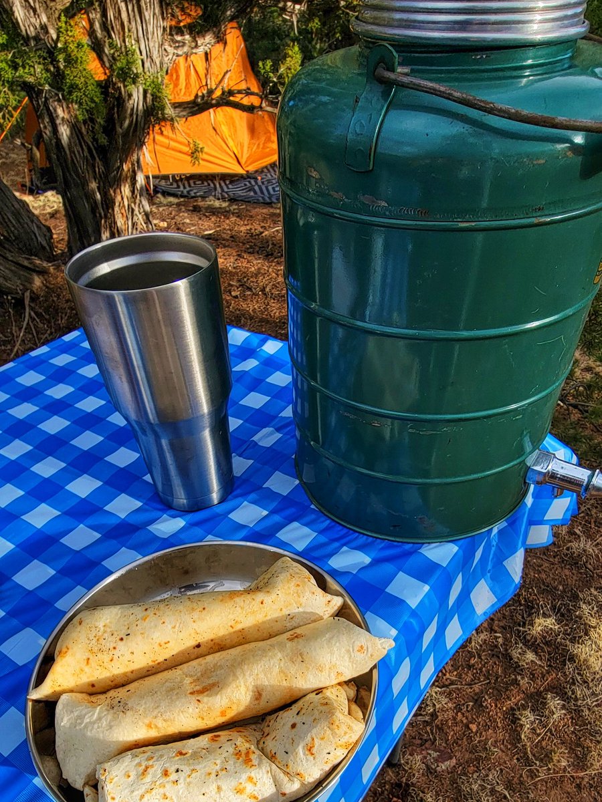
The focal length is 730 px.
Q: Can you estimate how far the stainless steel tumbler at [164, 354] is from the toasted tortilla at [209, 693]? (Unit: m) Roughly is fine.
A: Roughly 0.20 meters.
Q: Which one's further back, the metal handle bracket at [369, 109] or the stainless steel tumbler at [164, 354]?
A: The stainless steel tumbler.
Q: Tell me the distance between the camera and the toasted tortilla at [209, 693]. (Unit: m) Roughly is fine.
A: Roughly 0.40 meters.
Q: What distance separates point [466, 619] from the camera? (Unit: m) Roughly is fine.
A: Roughly 0.55 meters.
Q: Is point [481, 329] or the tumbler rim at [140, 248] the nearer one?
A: Point [481, 329].
